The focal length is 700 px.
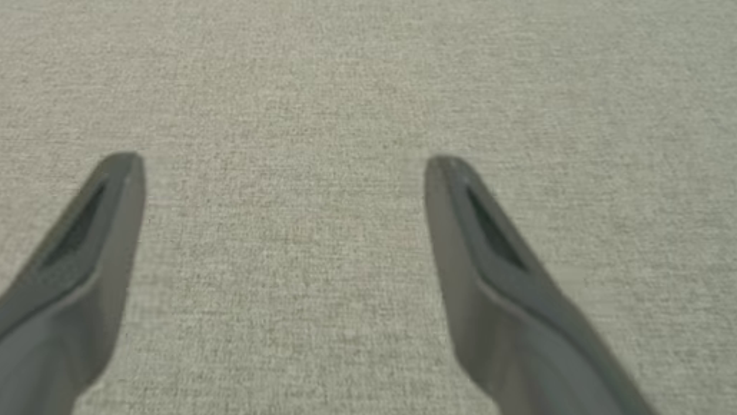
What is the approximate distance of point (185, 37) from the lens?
320 millimetres

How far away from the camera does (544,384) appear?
78 mm

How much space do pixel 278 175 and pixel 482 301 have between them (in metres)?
0.171

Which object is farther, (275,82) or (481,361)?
(275,82)

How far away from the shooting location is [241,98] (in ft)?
0.931

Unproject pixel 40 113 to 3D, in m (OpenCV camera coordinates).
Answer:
(-0.135, -0.038, 0.271)

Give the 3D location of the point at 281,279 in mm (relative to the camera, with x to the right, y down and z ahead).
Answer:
(-27, 22, 217)

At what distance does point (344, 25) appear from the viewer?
1.090ft

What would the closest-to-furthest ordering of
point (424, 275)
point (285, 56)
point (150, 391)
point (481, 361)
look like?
point (481, 361), point (150, 391), point (424, 275), point (285, 56)

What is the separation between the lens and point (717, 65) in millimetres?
315

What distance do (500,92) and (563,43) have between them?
53 mm

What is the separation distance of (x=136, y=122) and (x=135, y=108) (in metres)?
0.010

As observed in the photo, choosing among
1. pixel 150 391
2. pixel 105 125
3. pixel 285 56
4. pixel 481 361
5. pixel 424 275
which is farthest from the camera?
pixel 285 56

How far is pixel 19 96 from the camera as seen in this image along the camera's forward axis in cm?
28.1

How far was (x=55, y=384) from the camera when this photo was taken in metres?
0.072

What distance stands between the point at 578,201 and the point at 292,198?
9.7cm

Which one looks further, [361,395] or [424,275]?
[424,275]

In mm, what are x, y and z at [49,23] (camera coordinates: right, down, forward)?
(-163, -94, 333)

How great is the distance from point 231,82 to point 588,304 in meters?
0.164

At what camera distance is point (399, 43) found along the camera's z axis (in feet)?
1.049

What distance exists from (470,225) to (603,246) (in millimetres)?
152

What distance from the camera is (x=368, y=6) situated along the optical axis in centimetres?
35.2

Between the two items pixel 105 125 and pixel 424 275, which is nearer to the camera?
pixel 424 275
